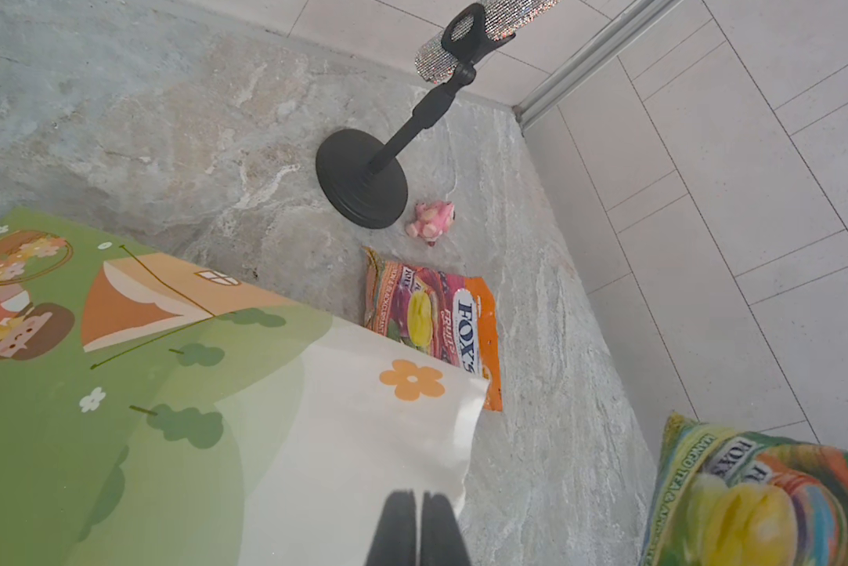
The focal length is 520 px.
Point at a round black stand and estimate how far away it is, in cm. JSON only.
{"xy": [368, 197], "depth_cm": 56.6}
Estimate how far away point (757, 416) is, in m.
0.667
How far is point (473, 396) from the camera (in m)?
0.211
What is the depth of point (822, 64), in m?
0.632
